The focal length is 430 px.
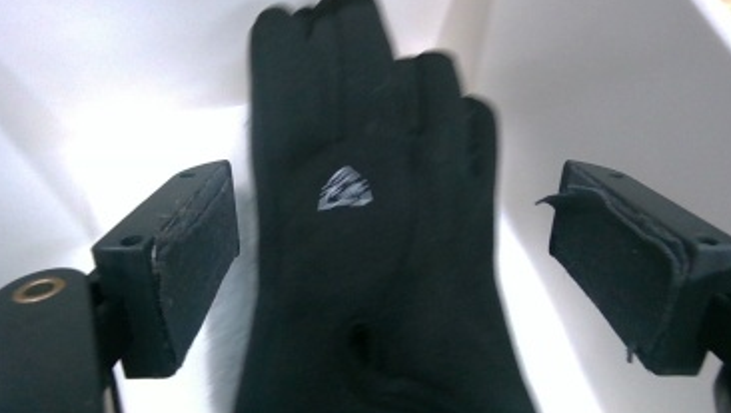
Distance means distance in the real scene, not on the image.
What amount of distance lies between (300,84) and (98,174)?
121 mm

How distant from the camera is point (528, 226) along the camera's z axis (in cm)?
22.6

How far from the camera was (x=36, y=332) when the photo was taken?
0.059m

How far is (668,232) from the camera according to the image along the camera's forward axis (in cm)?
7.3

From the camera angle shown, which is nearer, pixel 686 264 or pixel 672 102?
pixel 686 264

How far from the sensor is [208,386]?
0.186 metres

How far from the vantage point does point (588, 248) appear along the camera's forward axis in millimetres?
93

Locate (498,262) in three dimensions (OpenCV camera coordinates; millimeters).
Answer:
(70, 29, 228)

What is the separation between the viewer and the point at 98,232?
8.13 inches

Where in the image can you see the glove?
[370,246]

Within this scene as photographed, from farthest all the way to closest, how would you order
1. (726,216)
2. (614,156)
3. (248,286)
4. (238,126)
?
(238,126), (248,286), (614,156), (726,216)

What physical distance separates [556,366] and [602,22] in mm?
156

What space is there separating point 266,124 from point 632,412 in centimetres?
21.1

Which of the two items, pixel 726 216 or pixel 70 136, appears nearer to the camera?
pixel 726 216

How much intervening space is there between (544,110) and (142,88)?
0.189 meters

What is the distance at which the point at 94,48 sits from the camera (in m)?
0.178

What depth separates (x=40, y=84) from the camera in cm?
18.3

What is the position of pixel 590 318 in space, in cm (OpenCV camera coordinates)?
(10.9, 5.4, 20.9)
